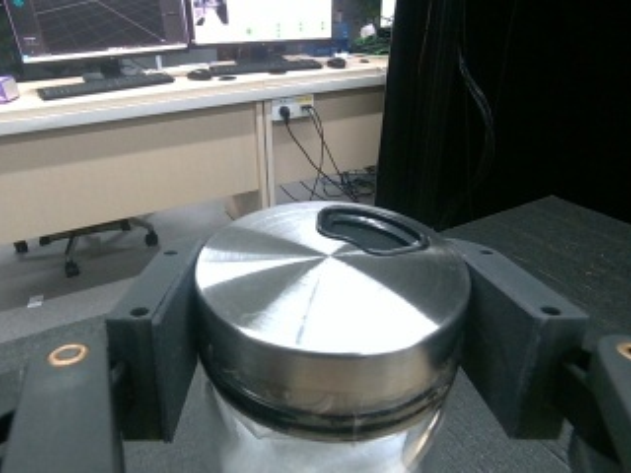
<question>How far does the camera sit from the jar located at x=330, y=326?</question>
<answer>0.2 feet</answer>
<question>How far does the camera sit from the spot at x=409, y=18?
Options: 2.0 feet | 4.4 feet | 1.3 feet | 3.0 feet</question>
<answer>4.4 feet</answer>
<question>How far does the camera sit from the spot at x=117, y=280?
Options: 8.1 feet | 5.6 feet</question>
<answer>5.6 feet</answer>
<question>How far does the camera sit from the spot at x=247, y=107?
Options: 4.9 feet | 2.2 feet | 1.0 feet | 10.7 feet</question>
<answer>4.9 feet</answer>
